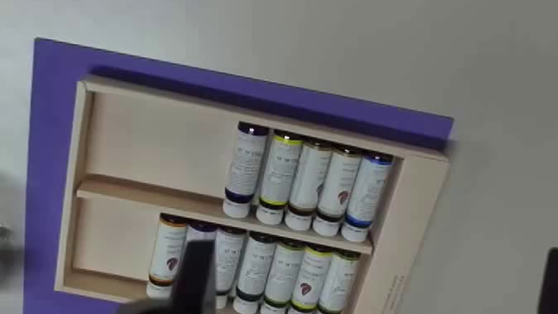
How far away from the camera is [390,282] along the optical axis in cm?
50.8

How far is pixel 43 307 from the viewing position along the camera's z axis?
52.9 cm

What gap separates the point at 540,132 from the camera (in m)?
0.502

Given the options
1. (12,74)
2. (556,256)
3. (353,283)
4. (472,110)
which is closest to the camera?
(556,256)

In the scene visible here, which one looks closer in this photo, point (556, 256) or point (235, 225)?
point (556, 256)

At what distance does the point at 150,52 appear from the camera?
46.0cm

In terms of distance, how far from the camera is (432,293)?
0.550 metres

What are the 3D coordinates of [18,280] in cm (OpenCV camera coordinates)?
(-22.7, 10.7, 51.9)

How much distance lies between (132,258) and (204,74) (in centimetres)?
17.0

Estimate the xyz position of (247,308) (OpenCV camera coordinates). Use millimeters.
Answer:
(-27, 131, 515)

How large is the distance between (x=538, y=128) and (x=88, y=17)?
36.3 centimetres

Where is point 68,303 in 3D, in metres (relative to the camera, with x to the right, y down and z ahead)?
(-0.188, 0.131, 0.530)

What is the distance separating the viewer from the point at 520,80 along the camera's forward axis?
48.6 cm

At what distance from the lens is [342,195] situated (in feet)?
1.579

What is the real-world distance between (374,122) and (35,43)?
0.265m

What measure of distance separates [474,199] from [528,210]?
0.050 metres

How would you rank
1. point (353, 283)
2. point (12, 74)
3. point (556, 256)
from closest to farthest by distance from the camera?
point (556, 256) → point (12, 74) → point (353, 283)

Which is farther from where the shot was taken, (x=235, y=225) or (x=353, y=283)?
(x=353, y=283)

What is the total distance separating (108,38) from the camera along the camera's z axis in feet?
1.488

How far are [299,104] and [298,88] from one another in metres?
0.013

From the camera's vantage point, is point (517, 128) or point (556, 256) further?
point (517, 128)

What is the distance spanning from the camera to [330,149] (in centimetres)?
46.9

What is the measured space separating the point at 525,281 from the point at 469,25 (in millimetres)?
243
